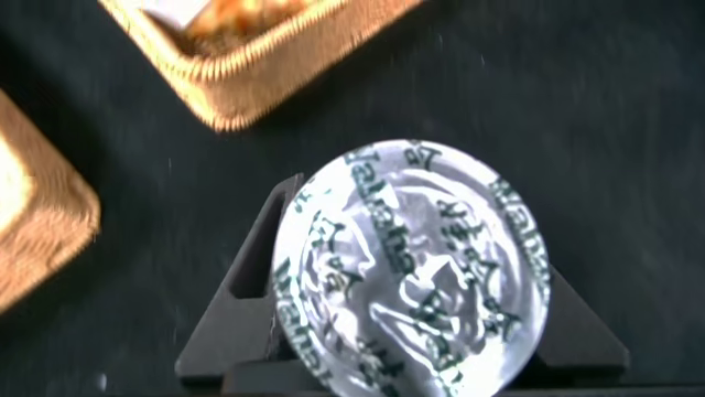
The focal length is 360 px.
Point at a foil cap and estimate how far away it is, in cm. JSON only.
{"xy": [412, 276], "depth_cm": 5.9}
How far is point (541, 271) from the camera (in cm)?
6.1
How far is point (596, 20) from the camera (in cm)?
33.4
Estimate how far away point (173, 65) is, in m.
0.18
